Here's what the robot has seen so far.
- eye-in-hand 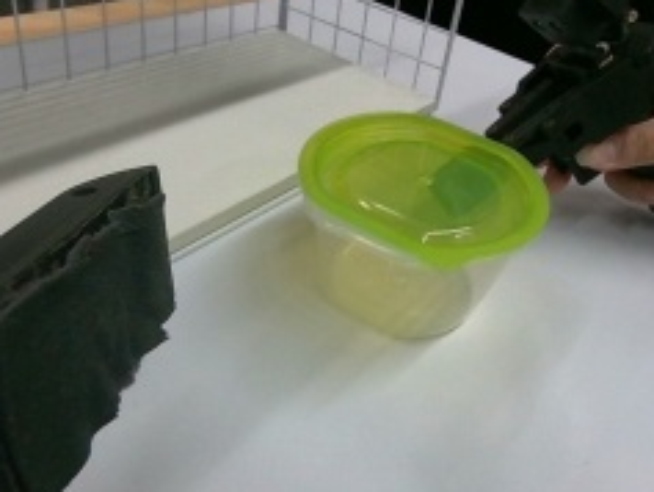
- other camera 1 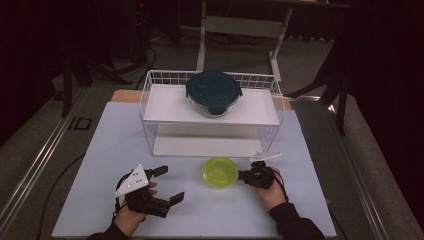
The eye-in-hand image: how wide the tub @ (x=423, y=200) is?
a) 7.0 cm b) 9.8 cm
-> b
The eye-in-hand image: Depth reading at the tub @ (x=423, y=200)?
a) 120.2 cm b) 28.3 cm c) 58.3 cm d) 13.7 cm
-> b
